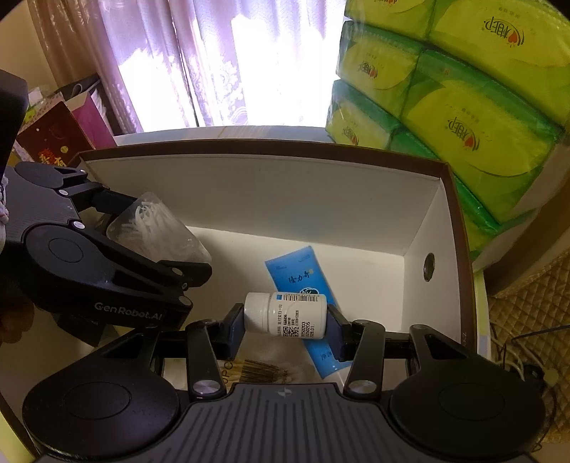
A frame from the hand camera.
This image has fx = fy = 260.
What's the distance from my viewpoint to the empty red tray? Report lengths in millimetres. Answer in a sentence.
I can't find the empty red tray in this picture.
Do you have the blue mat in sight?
No
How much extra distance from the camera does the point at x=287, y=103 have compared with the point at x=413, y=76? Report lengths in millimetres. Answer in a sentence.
The distance from the camera to the point at x=287, y=103 exceeds that to the point at x=413, y=76 by 943 millimeters.
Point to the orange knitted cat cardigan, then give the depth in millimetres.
I can't spot any orange knitted cat cardigan.
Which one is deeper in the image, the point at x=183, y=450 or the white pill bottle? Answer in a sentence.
Of the two, the white pill bottle and the point at x=183, y=450, the farther is the white pill bottle.
